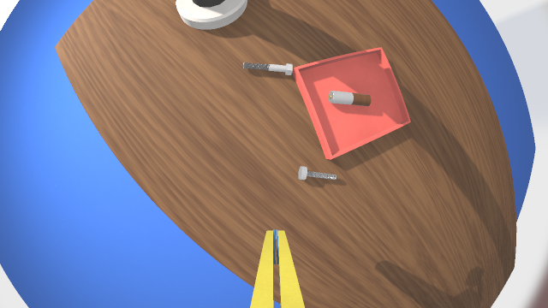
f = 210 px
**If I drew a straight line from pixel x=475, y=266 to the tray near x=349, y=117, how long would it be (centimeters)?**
56.9 cm

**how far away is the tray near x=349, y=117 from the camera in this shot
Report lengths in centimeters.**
22.8 cm

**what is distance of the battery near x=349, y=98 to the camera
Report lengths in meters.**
0.213 m

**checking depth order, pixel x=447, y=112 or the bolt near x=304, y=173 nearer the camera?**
the bolt near x=304, y=173

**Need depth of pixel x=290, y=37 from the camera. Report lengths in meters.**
0.220 m

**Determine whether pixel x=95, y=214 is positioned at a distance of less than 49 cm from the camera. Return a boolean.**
false

